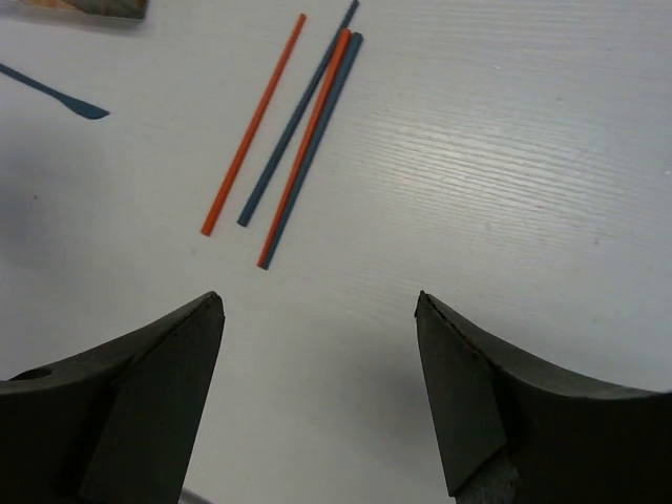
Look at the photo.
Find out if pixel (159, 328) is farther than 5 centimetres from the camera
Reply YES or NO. YES.
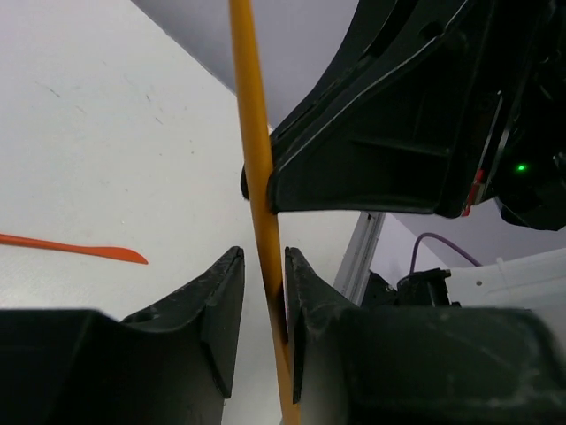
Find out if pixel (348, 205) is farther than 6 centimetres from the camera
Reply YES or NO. YES.
